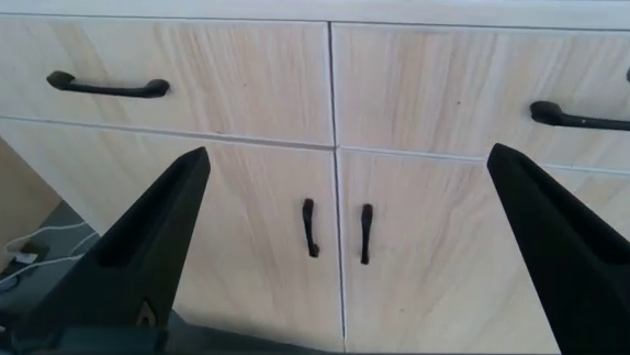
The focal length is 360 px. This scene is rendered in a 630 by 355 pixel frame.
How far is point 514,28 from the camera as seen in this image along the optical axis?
0.235 meters

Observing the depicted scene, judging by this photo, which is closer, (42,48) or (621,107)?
(621,107)

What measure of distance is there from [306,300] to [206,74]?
0.534m

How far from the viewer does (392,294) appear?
609 mm

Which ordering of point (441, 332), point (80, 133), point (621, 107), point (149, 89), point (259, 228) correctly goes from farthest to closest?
point (441, 332), point (259, 228), point (80, 133), point (149, 89), point (621, 107)

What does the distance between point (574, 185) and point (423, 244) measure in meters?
0.187

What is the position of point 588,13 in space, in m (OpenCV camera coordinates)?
(0.173, -0.103, 0.220)

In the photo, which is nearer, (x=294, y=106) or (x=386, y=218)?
(x=294, y=106)

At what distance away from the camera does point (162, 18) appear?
281 mm

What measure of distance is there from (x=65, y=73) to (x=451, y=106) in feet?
1.185

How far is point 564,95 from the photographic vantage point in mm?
267

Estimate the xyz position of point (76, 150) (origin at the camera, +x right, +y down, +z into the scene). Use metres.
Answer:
(-0.300, -0.035, 0.460)

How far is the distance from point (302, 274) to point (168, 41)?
0.436m

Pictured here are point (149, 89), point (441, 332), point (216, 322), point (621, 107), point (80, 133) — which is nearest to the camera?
point (621, 107)

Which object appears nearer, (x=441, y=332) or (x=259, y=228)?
(x=259, y=228)

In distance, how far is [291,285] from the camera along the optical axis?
66.8 cm

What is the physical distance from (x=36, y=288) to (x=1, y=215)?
27.9cm

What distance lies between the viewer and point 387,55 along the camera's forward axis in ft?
0.879

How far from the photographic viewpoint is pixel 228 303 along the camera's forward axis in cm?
85.9

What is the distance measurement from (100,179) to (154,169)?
4.39 inches

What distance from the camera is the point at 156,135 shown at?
1.311 feet

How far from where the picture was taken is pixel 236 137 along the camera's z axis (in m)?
0.374

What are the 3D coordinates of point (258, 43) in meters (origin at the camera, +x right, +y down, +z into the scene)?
(-0.044, -0.105, 0.281)
